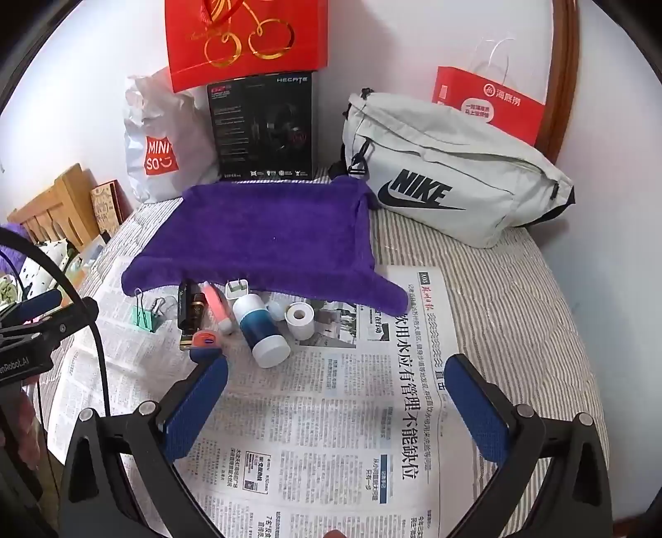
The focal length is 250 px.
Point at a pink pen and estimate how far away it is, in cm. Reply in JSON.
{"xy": [210, 292], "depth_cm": 29.0}
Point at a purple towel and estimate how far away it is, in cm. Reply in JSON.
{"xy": [300, 240], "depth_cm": 36.6}
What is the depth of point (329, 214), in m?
0.410
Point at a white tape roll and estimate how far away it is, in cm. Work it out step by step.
Position in the image: (300, 316)
Endpoints: (299, 302), (301, 340)
Span in pixels = √((301 − 299)² + (340 − 302)²) = 38 px
True span ≈ 4.0 cm
Distance = focal length × true span / span in pixels = 250 × 4.0 / 38 = 26.3 cm
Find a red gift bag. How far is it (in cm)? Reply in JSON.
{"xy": [495, 103], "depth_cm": 32.5}
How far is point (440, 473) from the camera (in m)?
0.169
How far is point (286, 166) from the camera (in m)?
0.481
